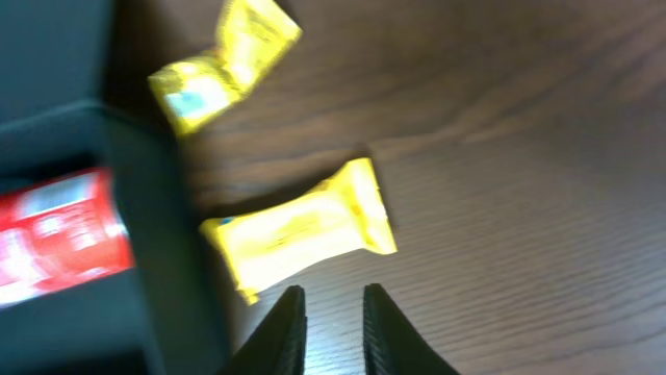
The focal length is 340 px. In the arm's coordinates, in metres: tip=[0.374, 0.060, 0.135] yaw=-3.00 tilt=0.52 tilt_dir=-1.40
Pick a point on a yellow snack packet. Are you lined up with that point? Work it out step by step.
Yellow snack packet: pixel (272, 241)
Going straight down, the gripper lands at: (334, 257)
Error right in the picture ≈ -0.040 m
Error up in the picture ≈ 0.010 m
Picture right, in the arm's axes = (cos(yaw), sin(yaw)) = (cos(-3.00), sin(-3.00)) = (-0.990, -0.141)
Picture up, in the arm's axes = (-sin(yaw), cos(yaw)) = (0.141, -0.990)
Move = error right * picture right + error up * picture up = -0.040 * (-0.990, -0.141) + 0.010 * (0.141, -0.990) = (0.041, -0.004) m
Goal = tip + move = (0.374, 0.060) + (0.041, -0.004) = (0.415, 0.056) m
Length of the move = sqrt(0.041^2 + (-0.004)^2) = 0.041 m
Lined up (within 0.02 m)? 0.041 >= 0.02, so no
